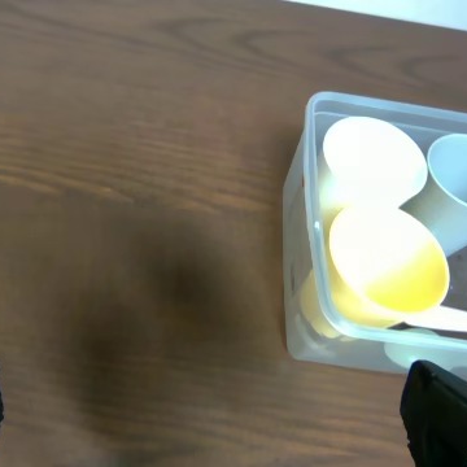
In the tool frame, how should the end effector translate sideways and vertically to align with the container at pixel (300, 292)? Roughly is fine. Right: 7 centimetres, down: 8 centimetres
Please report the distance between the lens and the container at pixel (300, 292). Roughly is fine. ~28 centimetres
